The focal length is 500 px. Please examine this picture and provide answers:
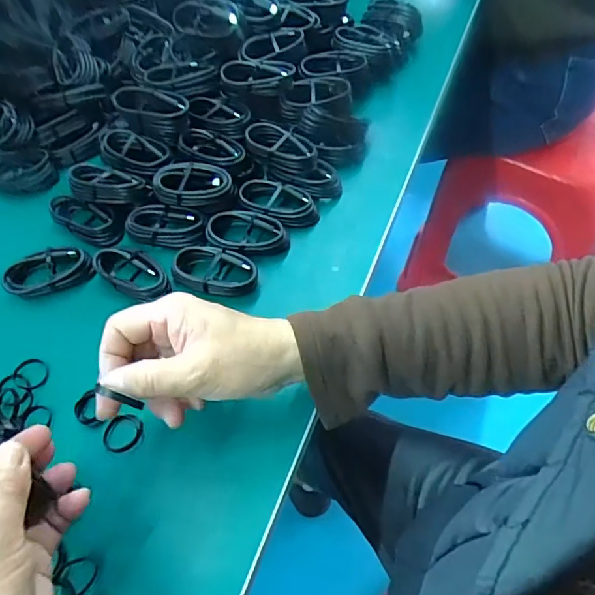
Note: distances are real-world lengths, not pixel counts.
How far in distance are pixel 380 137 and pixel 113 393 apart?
0.370 metres

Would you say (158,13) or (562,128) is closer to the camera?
(158,13)

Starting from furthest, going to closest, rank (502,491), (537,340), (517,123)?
(517,123)
(537,340)
(502,491)

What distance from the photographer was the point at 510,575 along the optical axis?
0.537 ft

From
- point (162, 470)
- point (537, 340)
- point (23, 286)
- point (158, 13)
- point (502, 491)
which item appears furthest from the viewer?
point (158, 13)

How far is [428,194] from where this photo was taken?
1.002 m

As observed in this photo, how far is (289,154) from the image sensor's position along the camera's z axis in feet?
1.523

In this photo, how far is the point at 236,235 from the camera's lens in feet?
1.508

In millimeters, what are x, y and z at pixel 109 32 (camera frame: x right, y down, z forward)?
(-203, -287, 547)

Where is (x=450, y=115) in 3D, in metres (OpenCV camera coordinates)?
(0.252, -0.301, 0.832)

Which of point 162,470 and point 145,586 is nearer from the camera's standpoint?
point 145,586

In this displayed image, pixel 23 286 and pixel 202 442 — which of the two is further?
pixel 23 286

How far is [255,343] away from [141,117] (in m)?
0.293

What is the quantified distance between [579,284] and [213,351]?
23.1 centimetres

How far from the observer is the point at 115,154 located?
472mm

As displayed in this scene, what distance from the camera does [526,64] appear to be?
0.729 m

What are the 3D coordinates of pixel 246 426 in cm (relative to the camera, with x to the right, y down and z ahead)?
(-3.7, 9.5, 37.1)

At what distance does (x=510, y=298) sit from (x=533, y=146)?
61.7 centimetres

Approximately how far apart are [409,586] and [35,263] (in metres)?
0.406

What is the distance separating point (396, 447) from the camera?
55.2 centimetres

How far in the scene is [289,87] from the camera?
495 millimetres

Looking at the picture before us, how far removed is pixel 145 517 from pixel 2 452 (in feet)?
0.396

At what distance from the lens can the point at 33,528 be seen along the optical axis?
0.881 feet
